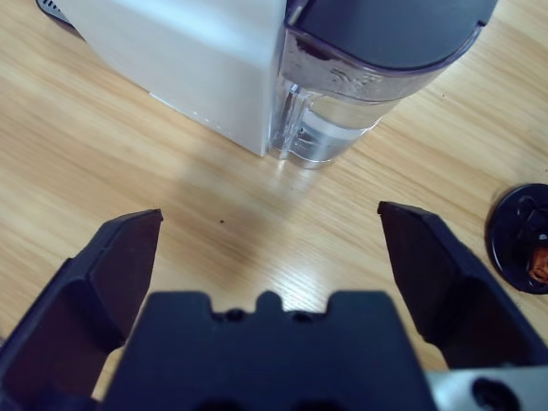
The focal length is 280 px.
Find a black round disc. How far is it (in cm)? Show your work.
Position in the image: (525, 235)
Edges: (524, 185), (524, 291)
Span in pixels = 291 - 185 = 106 px
Real span ~ 10.5 cm
Distance from the camera = focal length * real span / span in pixels = 280 * 10.5 / 106 = 27.7 cm
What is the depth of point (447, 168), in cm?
28.2
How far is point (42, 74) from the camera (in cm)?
26.9
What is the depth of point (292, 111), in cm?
17.2
